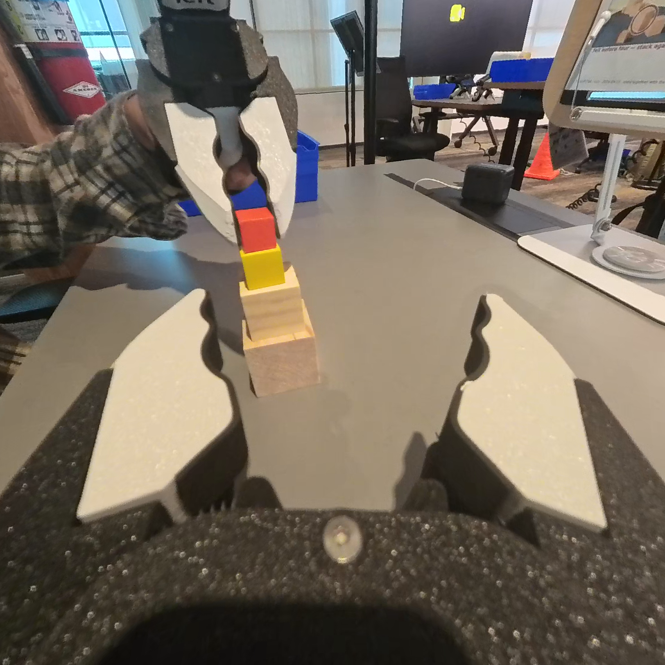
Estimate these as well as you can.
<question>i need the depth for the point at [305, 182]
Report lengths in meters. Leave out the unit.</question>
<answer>0.605</answer>
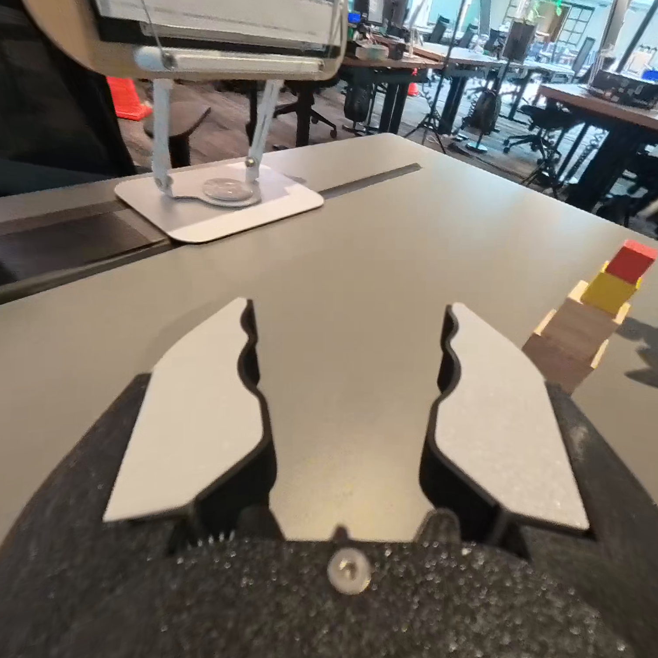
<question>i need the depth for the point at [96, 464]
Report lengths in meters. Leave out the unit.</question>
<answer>0.070</answer>
